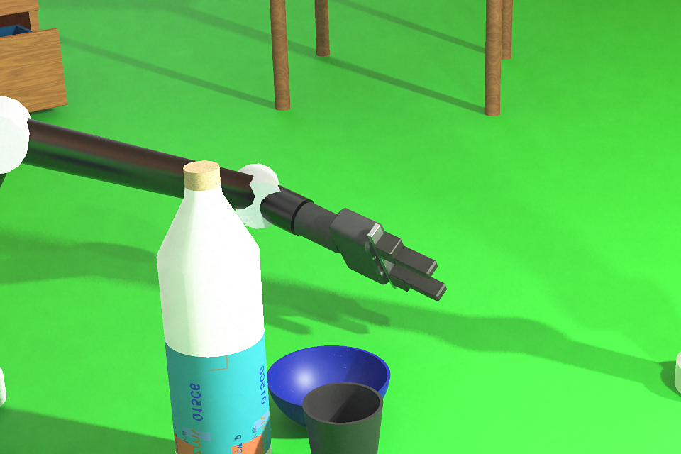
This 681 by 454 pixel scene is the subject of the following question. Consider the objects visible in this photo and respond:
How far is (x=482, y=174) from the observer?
1854mm

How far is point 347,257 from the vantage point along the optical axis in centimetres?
135.5

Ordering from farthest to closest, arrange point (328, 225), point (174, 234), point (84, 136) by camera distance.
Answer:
point (328, 225) → point (84, 136) → point (174, 234)

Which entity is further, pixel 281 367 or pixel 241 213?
pixel 241 213

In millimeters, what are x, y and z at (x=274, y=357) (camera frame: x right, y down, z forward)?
(-74, 145, 1339)

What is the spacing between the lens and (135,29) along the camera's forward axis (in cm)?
280.6

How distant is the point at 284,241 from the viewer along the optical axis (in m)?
1.637

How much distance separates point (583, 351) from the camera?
1.331 metres

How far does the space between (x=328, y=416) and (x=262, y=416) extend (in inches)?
2.52

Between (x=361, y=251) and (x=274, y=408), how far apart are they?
197 millimetres

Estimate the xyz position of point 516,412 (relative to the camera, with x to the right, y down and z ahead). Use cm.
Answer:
(17.8, 18.8, 121.9)

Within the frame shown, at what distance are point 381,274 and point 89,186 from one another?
0.681m

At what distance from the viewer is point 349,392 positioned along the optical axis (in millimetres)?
1101

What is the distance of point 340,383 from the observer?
3.608 ft

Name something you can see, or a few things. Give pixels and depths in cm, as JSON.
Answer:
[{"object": "bottle", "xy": [213, 323], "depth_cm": 101.3}]

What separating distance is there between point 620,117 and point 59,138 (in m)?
1.186

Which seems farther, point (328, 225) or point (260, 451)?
point (328, 225)

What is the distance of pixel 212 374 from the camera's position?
40.62 inches
